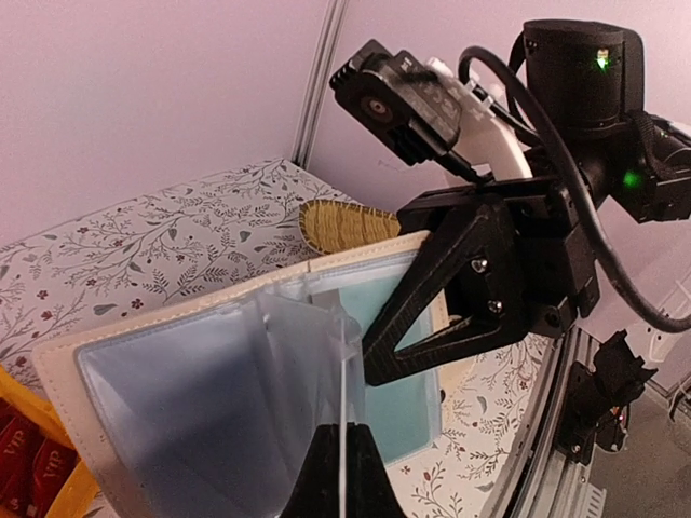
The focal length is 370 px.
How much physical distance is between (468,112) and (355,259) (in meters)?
0.080

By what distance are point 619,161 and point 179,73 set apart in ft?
2.004

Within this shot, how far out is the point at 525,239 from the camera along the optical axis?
139 mm

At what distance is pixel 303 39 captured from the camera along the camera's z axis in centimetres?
68.7

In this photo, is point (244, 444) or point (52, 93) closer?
point (244, 444)

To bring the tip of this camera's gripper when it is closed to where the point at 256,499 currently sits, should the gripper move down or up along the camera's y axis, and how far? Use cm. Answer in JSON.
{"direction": "down", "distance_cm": 4.7}

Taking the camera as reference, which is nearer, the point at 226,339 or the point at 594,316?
the point at 226,339

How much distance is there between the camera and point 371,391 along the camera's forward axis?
14.2 centimetres

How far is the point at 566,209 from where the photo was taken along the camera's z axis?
123mm

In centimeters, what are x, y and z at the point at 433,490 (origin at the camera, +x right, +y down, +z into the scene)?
(9.7, 25.2, 32.9)

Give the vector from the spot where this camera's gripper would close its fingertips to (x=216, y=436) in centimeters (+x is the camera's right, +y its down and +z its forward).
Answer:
(-4.4, 1.2, 1.9)

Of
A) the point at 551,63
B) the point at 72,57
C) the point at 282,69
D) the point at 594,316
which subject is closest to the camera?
the point at 551,63

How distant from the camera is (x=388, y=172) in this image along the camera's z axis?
0.778m

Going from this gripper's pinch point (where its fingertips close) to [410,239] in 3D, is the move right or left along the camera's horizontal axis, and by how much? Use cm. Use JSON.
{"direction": "right", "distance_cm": 2.8}

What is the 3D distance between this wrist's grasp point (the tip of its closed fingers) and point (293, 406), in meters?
0.029

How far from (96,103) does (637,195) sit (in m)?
0.636

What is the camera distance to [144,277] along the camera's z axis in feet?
1.499

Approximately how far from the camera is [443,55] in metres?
0.603

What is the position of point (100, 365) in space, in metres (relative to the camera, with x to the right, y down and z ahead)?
(-0.072, 0.033, 0.091)

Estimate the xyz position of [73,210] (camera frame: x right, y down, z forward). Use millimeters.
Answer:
(-442, -71, 494)

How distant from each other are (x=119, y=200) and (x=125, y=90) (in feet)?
0.642

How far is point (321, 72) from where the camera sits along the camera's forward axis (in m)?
0.761

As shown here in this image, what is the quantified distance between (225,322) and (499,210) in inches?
4.33

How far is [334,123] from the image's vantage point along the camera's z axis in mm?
815

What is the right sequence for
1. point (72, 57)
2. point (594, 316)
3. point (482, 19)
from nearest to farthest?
point (72, 57)
point (482, 19)
point (594, 316)

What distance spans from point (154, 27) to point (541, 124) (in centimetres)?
57.3

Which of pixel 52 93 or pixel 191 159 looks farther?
pixel 191 159
